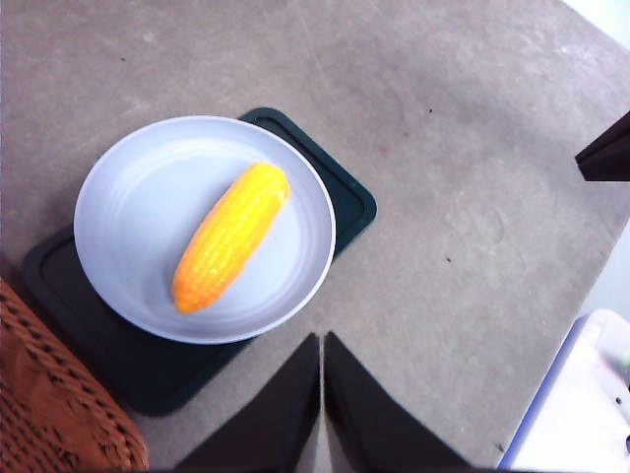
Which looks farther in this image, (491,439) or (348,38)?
(348,38)

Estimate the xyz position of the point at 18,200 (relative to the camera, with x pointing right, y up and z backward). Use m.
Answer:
(-0.246, 0.030, -0.362)

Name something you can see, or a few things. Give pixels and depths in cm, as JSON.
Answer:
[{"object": "corn", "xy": [230, 235], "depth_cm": 34.2}, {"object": "plate", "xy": [129, 197], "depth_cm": 37.0}]

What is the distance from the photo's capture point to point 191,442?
0.314m

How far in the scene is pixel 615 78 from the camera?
0.645 metres

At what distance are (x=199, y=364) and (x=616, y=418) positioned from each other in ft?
1.192

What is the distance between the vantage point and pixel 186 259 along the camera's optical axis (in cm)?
33.4

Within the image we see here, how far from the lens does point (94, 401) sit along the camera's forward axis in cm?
26.0

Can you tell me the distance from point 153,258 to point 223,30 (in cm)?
29.0

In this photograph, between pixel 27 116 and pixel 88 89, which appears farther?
pixel 88 89

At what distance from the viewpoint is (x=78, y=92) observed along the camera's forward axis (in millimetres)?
423

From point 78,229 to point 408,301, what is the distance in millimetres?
273

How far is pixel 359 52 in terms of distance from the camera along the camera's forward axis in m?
0.541

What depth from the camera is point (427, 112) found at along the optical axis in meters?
0.523

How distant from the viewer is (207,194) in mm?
396

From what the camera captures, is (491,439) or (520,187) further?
(520,187)

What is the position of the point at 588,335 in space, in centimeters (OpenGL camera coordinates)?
(25.3, -9.4, -42.9)

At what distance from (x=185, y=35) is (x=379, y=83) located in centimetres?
22.2
